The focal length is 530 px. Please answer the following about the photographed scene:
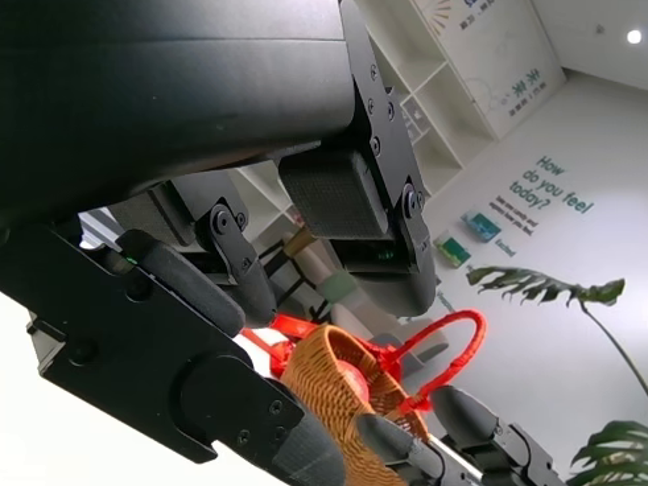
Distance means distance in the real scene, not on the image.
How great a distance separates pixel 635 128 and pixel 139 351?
3.86m

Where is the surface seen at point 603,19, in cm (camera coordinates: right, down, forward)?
(171.3, -137.2, 315.3)

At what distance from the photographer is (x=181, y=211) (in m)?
0.15

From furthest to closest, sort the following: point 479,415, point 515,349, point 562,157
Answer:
point 562,157
point 515,349
point 479,415

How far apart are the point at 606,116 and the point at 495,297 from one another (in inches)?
59.09

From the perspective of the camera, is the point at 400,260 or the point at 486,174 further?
the point at 486,174

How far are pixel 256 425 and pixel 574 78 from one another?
443.0 cm

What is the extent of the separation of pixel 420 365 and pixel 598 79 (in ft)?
8.19

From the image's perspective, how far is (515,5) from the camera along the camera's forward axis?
11.975 ft

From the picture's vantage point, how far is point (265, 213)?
13.617 ft

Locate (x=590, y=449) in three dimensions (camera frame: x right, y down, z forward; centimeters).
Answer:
(79.3, 61.5, 148.6)

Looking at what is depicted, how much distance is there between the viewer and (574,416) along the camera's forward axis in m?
2.54

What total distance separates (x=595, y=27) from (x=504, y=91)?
0.78 metres

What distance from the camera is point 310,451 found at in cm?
10.9

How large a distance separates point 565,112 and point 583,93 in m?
0.20

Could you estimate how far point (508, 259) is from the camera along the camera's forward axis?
337.4 centimetres

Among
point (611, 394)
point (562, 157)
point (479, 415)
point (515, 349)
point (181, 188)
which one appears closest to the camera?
point (181, 188)

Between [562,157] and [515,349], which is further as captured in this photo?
[562,157]

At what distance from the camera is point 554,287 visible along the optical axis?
1993 millimetres

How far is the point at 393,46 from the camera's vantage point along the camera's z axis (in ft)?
12.78

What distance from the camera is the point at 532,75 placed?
12.839 feet

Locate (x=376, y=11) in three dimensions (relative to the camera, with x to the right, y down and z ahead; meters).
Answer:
(0.377, -1.641, 3.747)

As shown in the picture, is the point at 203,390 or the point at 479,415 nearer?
the point at 203,390
